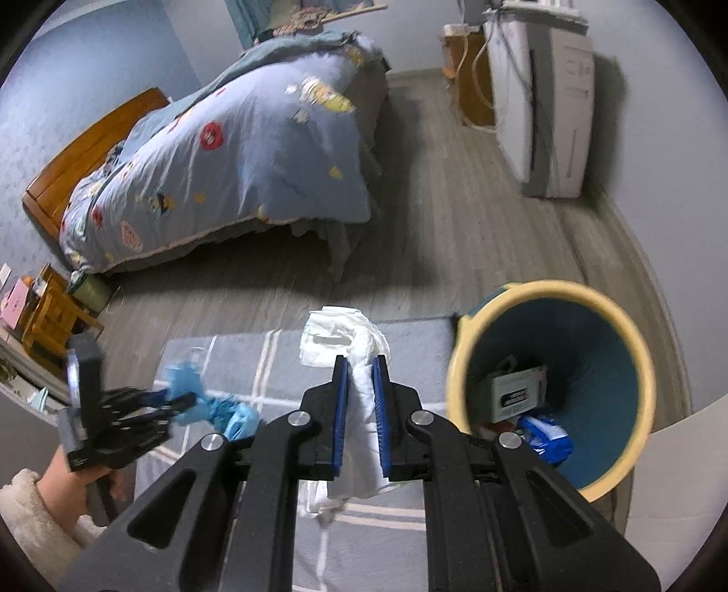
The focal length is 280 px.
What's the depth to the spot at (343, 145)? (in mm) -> 488 mm
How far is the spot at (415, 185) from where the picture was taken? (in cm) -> 92.6 cm
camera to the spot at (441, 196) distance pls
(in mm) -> 849 mm
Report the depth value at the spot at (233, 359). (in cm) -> 39.6 cm
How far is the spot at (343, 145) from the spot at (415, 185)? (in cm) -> 50.5 cm
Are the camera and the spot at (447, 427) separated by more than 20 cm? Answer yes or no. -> No
